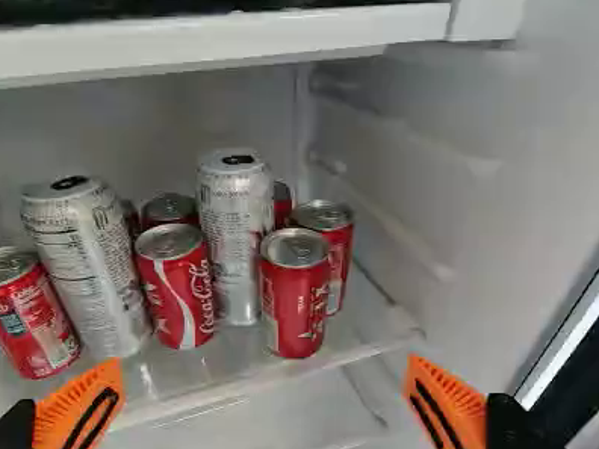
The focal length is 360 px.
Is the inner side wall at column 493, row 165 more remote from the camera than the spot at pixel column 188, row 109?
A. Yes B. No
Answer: B.
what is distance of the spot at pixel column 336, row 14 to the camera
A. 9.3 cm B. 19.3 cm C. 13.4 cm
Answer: B.
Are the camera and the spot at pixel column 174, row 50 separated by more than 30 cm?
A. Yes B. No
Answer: B.
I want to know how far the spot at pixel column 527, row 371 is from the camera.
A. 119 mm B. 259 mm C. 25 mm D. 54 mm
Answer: B.
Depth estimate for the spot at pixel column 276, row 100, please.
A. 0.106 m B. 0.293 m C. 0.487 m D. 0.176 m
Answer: C.
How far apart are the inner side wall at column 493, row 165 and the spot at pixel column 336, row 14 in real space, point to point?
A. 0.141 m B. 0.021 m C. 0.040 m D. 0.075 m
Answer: A.
